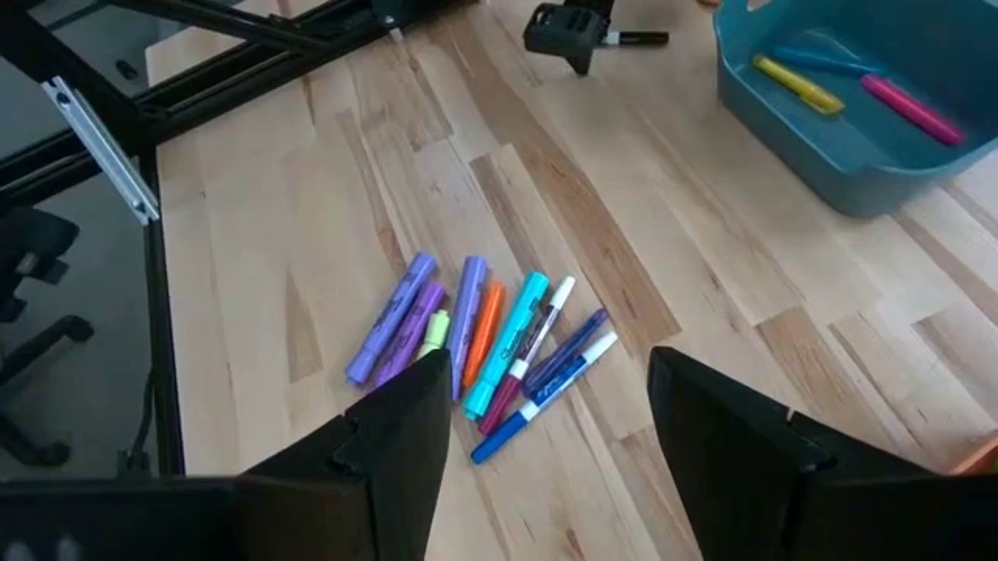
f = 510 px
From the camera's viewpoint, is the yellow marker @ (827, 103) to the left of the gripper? no
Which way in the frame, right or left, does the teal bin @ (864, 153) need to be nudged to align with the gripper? left
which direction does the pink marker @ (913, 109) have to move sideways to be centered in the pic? left
